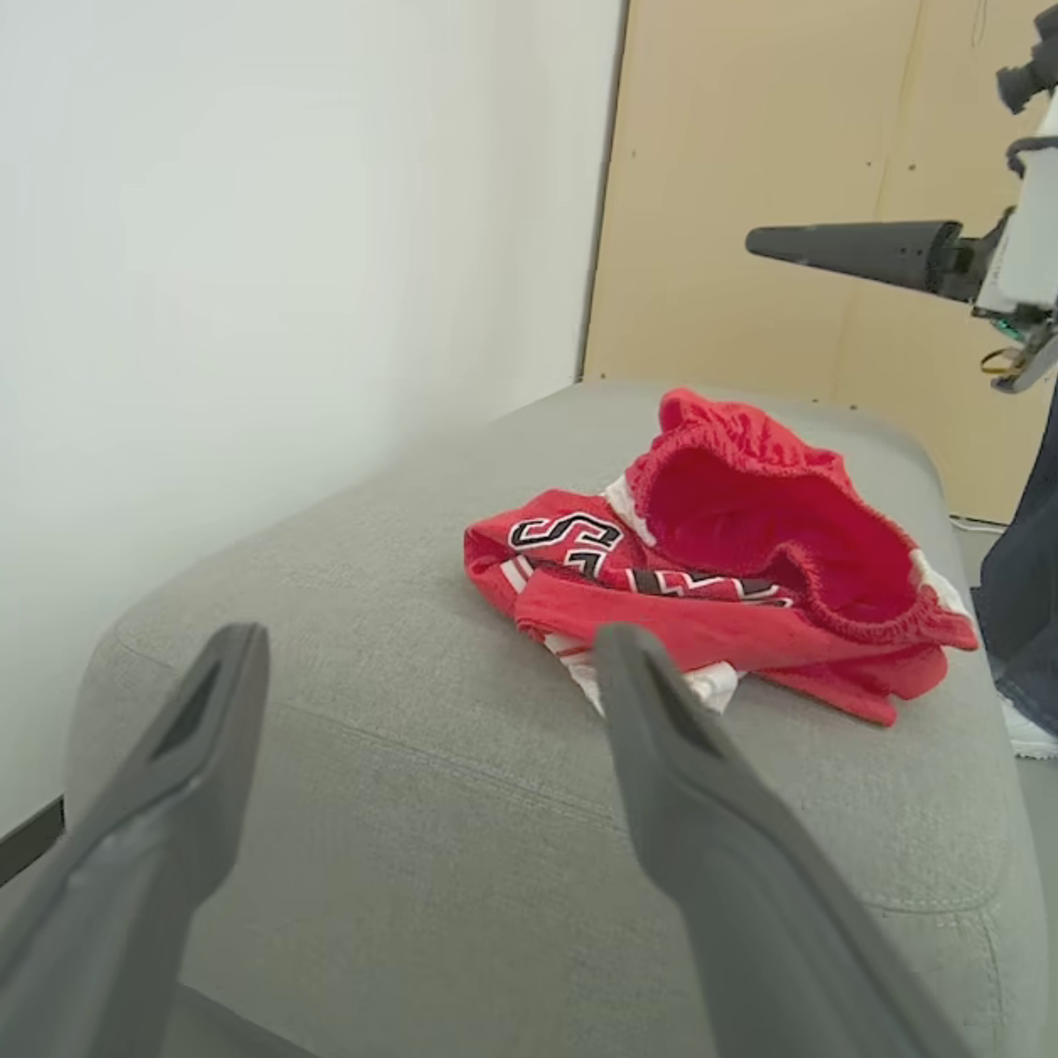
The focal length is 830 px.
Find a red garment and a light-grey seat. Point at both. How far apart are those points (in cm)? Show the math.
Red garment: pixel (739, 555), depth ≈ 43.7 cm
Light-grey seat: pixel (439, 930), depth ≈ 40.7 cm
Difference in the image plane ≈ 24.3 cm
Depth difference = 43.7 - 40.7 = 3.0 cm
Distance = √(difference in the image plane² + depth difference²) = √(24.3² + 3.0²) = 24.5 cm
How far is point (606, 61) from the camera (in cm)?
169.1
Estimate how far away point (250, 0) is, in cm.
74.7
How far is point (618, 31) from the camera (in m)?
1.71
